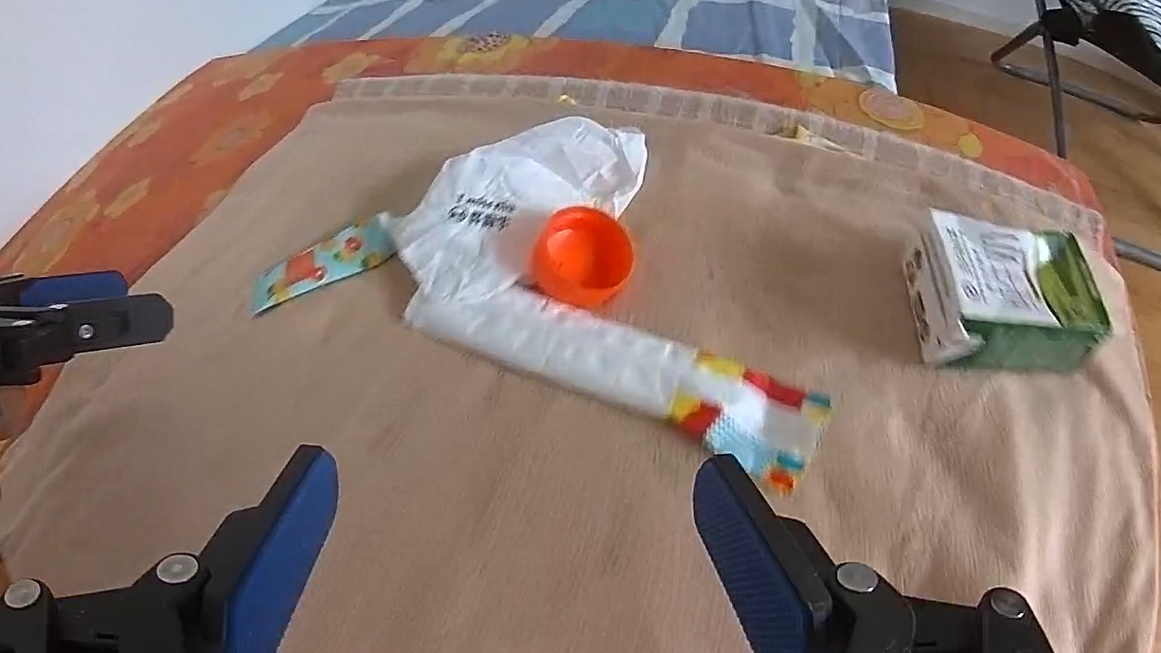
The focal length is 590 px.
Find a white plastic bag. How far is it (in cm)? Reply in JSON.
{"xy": [468, 240], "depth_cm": 30.0}
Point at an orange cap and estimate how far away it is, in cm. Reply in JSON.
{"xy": [584, 252], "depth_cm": 28.5}
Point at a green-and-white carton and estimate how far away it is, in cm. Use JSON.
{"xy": [1000, 299], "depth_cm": 18.8}
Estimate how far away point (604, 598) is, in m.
0.193
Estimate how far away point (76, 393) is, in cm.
32.6
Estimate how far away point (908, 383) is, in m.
0.218
